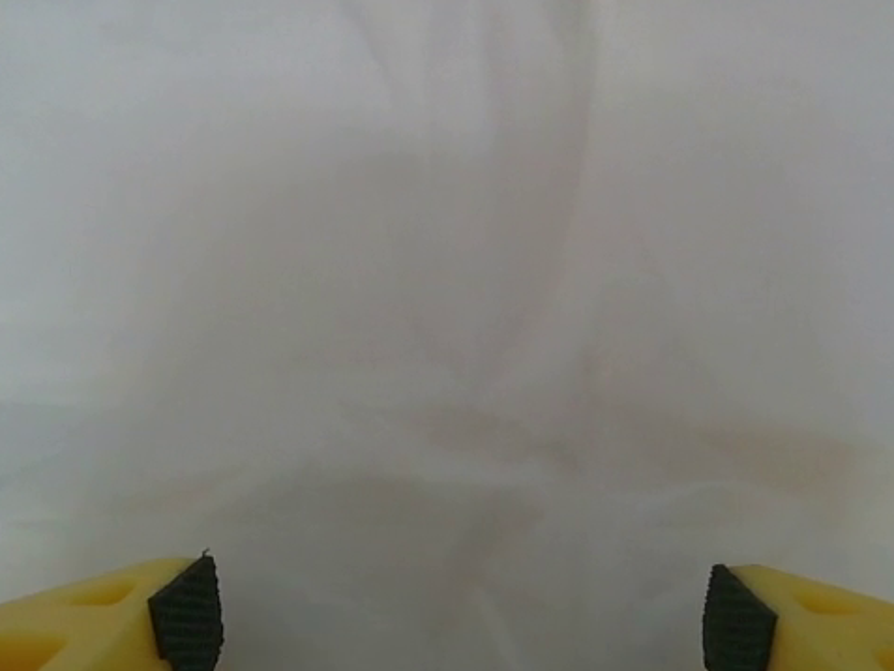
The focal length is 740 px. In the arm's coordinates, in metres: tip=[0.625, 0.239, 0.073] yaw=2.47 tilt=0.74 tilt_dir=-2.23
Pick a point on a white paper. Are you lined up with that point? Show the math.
White paper: pixel (478, 267)
Spot straight below the gripper: (462, 594)
Offset right in the picture ~ 0.002 m
Offset up in the picture ~ 0.046 m
Picture right, in the arm's axes = (cos(yaw), sin(yaw)) = (cos(2.47), sin(2.47)) = (-0.783, 0.622)
Picture up, in the arm's axes = (-sin(yaw), cos(yaw)) = (-0.622, -0.783)
Move = offset right * picture right + offset up * picture up = 0.002 * (-0.783, 0.622) + 0.046 * (-0.622, -0.783) = (-0.030, -0.035) m
Target = tip + move = (0.625, 0.239) + (-0.030, -0.035) = (0.595, 0.204) m
Distance to move = sqrt((-0.030)**2 + (-0.035)**2) = 0.046 m
Lined up (within 0.02 m)? 0.046 >= 0.02, so no
